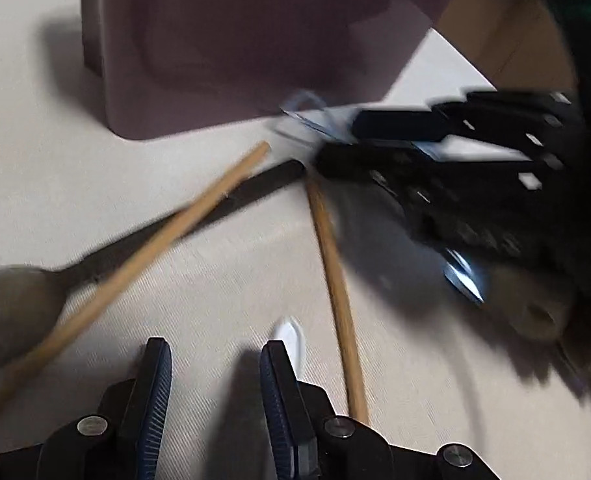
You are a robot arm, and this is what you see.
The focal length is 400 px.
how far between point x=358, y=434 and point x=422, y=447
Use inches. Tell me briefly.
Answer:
The estimated distance from point x=422, y=447 to point x=358, y=434 is 3.4 inches.
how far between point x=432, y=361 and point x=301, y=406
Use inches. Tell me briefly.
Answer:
The estimated distance from point x=301, y=406 to point x=432, y=361 is 3.8 inches.
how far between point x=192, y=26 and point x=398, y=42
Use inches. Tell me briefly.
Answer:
The estimated distance from point x=398, y=42 to point x=192, y=26 is 4.8 inches.
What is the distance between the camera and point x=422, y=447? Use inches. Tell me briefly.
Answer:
From where the picture was taken, point x=422, y=447 is about 5.5 inches away.
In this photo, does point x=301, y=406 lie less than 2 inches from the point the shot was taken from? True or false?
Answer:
false
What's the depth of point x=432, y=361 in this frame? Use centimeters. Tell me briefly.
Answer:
In camera coordinates, point x=432, y=361 has a depth of 16.1 centimeters.
